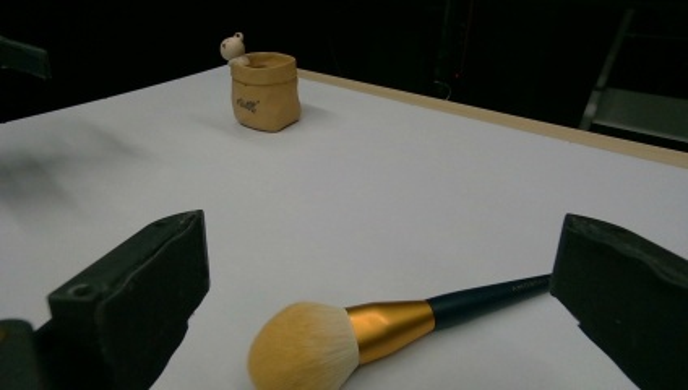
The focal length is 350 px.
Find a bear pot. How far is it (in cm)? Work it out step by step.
Pixel: (263, 90)
Edge pixels: (231, 88), (298, 73)
Size in the image = √((298 − 231)² + (88 − 73)²) = 69 px
Physical size ≈ 8.0 cm
Distance from the camera = focal length × physical size ÷ size in the image = 350 × 8.0 ÷ 69 = 40.6 cm
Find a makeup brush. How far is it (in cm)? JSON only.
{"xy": [382, 329], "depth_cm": 18.1}
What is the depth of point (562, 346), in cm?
18.7
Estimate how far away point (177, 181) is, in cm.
33.9
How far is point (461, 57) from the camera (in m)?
1.752
